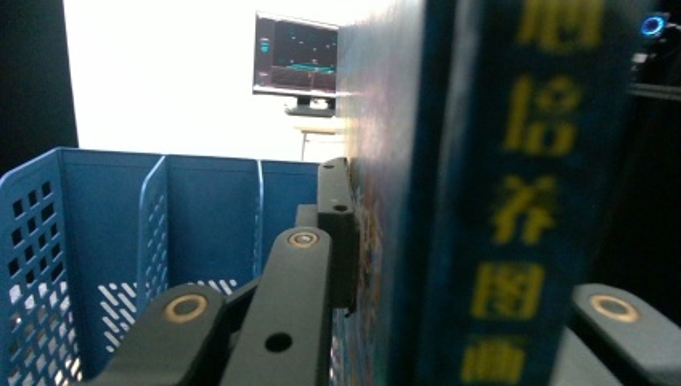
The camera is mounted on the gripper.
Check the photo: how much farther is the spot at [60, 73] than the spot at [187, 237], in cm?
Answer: 60.0 cm
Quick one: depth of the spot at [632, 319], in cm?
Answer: 6.1 cm
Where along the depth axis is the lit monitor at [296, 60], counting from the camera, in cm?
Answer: 168.6 cm
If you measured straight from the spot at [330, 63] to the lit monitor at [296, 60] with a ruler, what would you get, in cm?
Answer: 18.5 cm
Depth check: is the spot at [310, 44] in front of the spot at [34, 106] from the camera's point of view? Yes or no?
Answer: no
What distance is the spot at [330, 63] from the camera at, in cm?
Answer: 177.7 cm
